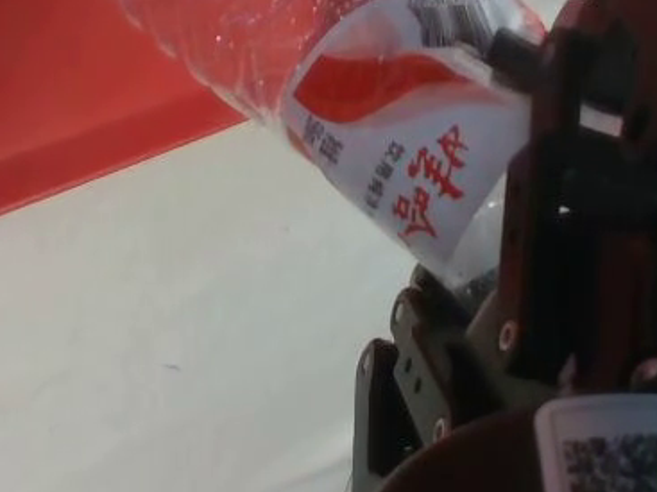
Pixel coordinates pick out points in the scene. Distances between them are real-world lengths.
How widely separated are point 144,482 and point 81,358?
0.159 metres

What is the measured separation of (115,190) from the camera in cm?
41.6

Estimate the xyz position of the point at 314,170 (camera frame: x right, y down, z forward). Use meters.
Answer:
(-0.007, -0.036, 0.520)

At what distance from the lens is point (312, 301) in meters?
0.618

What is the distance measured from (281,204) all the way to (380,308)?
0.204 metres

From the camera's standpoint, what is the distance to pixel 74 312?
1.479ft

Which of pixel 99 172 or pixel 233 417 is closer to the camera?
pixel 99 172

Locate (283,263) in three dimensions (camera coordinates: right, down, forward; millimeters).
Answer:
(-23, 9, 560)

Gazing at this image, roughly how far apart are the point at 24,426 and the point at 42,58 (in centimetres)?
20.2

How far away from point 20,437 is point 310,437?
1.032 ft

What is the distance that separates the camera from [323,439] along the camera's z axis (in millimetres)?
793

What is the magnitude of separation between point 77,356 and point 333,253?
0.556 feet

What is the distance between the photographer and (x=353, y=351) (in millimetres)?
720

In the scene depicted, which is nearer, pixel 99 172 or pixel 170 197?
pixel 99 172

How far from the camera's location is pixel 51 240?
0.408 metres

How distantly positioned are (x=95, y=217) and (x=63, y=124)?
6.0cm

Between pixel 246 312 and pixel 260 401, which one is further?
pixel 260 401

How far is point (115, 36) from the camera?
356 millimetres

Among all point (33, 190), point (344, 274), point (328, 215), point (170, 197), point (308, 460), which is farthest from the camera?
point (308, 460)

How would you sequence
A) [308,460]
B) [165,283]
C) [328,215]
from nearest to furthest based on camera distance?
[165,283] → [328,215] → [308,460]

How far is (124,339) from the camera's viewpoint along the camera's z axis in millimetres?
494

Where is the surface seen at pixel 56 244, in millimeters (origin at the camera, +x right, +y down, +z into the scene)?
(-101, -1, 412)

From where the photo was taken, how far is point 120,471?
58.4 centimetres
